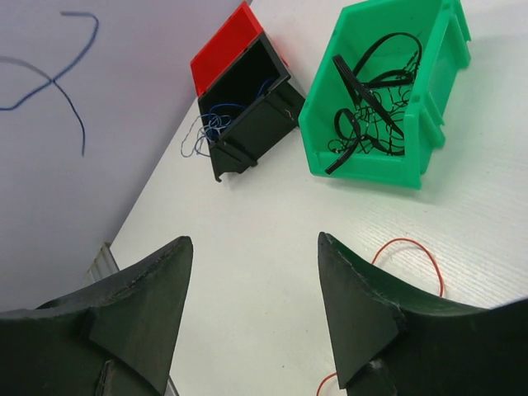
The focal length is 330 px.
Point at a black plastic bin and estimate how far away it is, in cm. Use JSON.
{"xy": [256, 117], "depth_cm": 40.8}
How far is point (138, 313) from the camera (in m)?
0.086
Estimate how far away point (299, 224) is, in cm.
38.6
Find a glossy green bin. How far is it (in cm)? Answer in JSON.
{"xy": [437, 21], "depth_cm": 26.2}
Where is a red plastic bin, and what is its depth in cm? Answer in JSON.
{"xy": [241, 29], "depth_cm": 51.4}
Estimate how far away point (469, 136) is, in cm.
29.3
